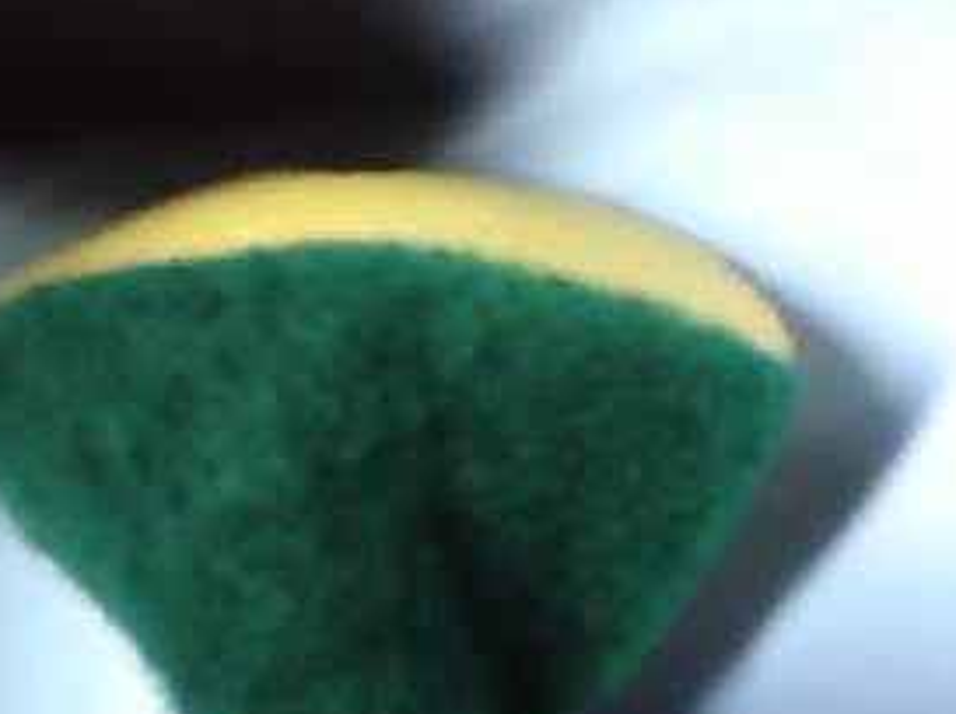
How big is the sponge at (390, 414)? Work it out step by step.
Actual span ≈ 5.0 cm
Opposite edges: (217, 187), (603, 694)
Span in the image = √((603 − 217)² + (694 − 187)²) = 637 px
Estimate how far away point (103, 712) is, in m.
0.198
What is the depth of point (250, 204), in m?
0.123
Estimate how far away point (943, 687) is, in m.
0.153
